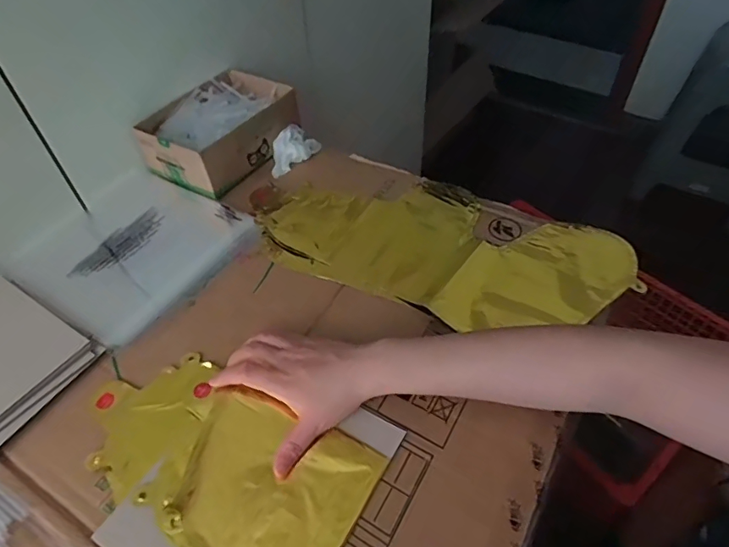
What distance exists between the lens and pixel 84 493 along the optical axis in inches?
15.87

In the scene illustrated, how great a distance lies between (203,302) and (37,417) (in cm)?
17.7

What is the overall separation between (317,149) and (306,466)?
441mm

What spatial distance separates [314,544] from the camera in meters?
0.374

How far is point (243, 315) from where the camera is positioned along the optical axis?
0.526m

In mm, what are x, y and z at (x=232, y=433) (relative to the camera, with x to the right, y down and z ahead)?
(-112, 134, 421)

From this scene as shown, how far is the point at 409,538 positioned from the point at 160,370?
0.270 m

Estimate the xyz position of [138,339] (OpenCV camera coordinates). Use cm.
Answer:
(-22.9, 6.7, 50.3)

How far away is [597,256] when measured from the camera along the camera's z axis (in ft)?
1.830

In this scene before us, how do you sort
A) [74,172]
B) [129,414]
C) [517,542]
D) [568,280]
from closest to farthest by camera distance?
[517,542] < [129,414] < [568,280] < [74,172]

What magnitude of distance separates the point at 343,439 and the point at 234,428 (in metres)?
0.093

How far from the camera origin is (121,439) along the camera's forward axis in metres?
0.427

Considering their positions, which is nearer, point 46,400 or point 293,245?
point 46,400

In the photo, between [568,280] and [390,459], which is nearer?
[390,459]

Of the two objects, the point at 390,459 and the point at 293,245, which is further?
the point at 293,245

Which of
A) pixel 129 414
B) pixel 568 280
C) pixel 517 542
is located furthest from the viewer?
pixel 568 280

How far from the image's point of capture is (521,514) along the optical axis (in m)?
0.388

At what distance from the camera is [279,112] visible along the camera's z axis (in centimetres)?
67.5

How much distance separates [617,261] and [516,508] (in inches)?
11.99

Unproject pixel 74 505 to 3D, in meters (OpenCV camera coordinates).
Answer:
(-0.230, 0.184, 0.398)

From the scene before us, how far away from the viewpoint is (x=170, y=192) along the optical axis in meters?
0.672

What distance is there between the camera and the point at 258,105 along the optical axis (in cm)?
68.2
